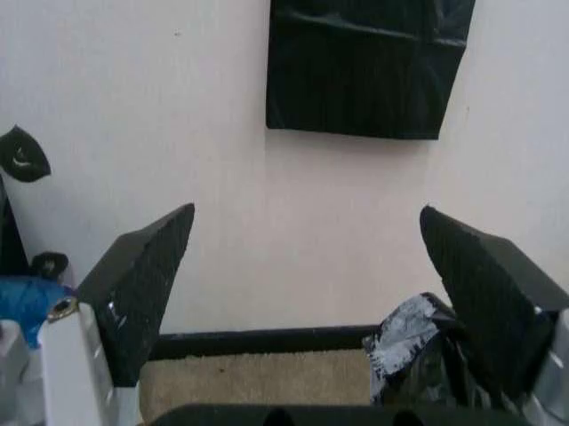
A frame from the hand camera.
Give me the range from the camera to the spot at (x=381, y=255). Roughly is fine. Answer in a sentence.
The spot at (x=381, y=255) has a depth from the camera of 613 mm.
Depth comparison between the spot at (x=441, y=386) and the spot at (x=271, y=130): which is farther? Answer in a sentence.
Of the pair the spot at (x=441, y=386) and the spot at (x=271, y=130), the one farther out is the spot at (x=271, y=130).
Work out how far the spot at (x=105, y=230) is from the camera's viewpoint. Roughly is fine. Answer in a sentence.
The camera is separated from the spot at (x=105, y=230) by 502 mm.
Please report the distance between the lens and the spot at (x=269, y=44). Roughly is fine. Answer in a sentence.
The spot at (x=269, y=44) is at a depth of 412 mm.
Need to know how much deeper the spot at (x=339, y=259) is than the spot at (x=268, y=129). Roughly is fine. Answer in a sentence.
Behind the spot at (x=268, y=129), at a greater camera distance, sits the spot at (x=339, y=259), by 126 mm.
So how far is the spot at (x=105, y=230) from the spot at (x=268, y=129)? Roughly is fine. Answer in a sentence.
A straight line from the spot at (x=105, y=230) to the spot at (x=268, y=129) would be 316 mm long.
